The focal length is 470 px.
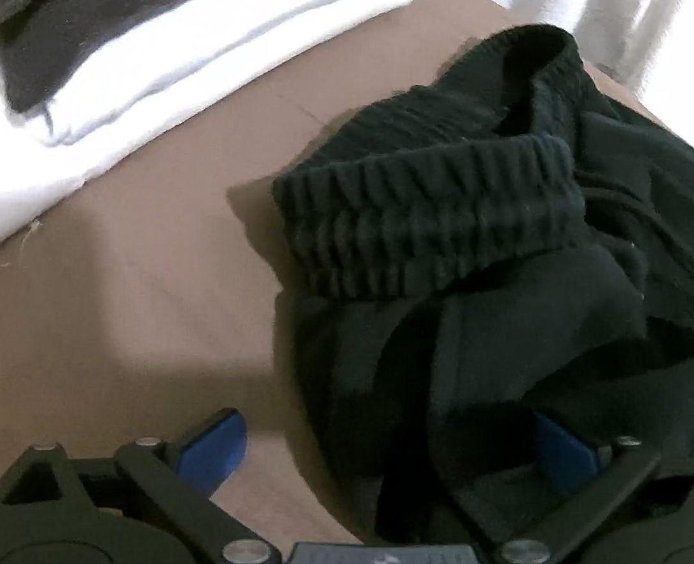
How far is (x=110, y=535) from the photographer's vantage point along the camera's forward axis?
60mm

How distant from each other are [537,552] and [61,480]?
0.286ft

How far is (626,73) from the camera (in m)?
0.552

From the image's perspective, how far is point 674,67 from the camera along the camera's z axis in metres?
0.505

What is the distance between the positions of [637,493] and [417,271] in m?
0.100

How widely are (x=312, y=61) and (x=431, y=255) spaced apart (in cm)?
16.6

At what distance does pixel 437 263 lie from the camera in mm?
156

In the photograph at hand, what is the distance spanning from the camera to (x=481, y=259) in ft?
0.506

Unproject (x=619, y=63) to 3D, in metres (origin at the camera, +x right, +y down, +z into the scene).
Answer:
(0.384, -0.329, 0.556)

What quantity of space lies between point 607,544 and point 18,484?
107mm

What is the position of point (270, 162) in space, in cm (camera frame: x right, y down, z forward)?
(-3.5, -5.5, 21.3)

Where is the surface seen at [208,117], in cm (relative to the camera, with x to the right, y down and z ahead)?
(-6.9, -8.2, 22.0)

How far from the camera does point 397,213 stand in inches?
6.26

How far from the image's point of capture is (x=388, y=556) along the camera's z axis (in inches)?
2.36

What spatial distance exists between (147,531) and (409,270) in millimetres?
115

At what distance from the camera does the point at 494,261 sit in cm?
15.4

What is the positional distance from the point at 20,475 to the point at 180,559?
0.153ft

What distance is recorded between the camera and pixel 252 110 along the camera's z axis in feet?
0.747
